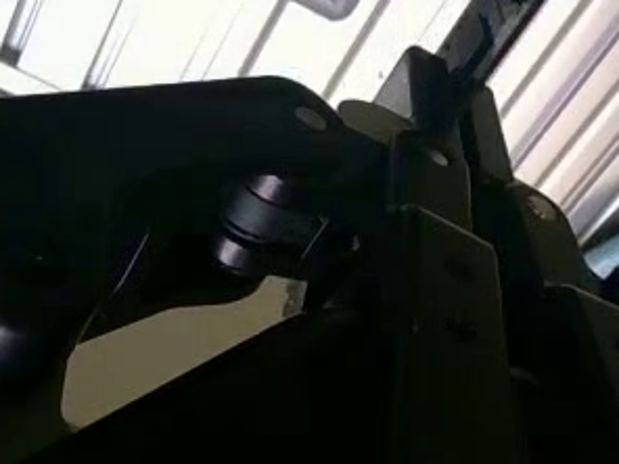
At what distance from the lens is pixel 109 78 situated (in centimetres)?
40.0

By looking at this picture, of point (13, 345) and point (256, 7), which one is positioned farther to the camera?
point (256, 7)

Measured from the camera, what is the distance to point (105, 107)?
9.6 centimetres

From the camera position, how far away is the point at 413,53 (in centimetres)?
15.0

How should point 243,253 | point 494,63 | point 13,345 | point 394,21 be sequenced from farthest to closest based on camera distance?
point 394,21 > point 494,63 > point 243,253 > point 13,345

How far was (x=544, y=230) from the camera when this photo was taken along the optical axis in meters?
0.114

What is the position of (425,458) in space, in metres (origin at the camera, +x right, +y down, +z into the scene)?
(0.009, 0.017, 0.066)

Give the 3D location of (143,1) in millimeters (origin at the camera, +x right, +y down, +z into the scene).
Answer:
(-75, -104, 374)

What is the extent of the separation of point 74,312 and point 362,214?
46 mm

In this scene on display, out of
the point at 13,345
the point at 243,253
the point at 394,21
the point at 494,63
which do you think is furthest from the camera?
the point at 394,21

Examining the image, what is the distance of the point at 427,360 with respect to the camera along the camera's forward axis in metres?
0.076

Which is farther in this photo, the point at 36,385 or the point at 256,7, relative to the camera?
the point at 256,7

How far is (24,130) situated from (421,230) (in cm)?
4.3

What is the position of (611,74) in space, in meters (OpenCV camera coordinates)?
(0.144, -0.075, 0.376)

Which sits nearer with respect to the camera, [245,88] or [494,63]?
[245,88]

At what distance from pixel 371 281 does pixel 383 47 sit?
0.298m

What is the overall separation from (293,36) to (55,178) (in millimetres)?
307

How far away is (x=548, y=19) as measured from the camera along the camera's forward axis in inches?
14.25

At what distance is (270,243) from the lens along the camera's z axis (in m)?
0.110

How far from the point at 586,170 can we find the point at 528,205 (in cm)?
31.2

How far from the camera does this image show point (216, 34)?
0.381m

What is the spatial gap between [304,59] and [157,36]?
0.223 ft

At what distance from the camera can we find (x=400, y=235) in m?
0.093
